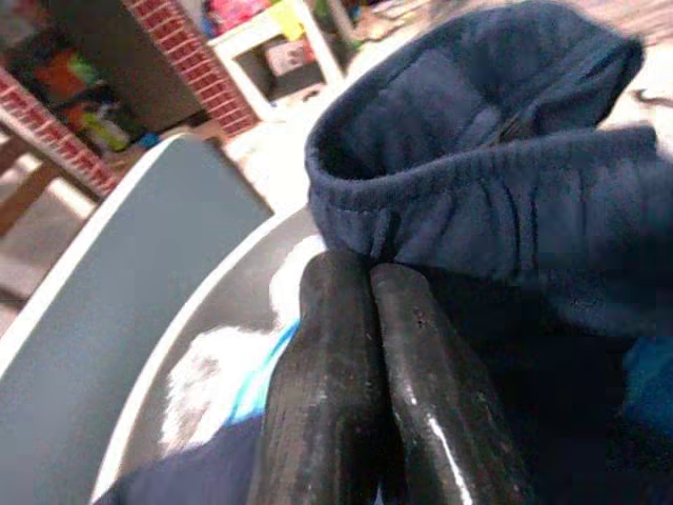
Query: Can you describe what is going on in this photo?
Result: Two black gripper fingers are up against a dark navy garment, with some white and blue material beneath it on a rounded grey surface. A flat grey-blue panel stands to the left. The blurry background has red brick-patterned uprights, a small white piece of furniture and some colourful items.
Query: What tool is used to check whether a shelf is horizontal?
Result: A spirit level.
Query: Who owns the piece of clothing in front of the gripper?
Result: The photo doesn't show who owns it, so I can't tell.
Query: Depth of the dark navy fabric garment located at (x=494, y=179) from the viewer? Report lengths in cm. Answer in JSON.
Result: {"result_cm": 8.5}
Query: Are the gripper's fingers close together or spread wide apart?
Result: The fingers are close together.
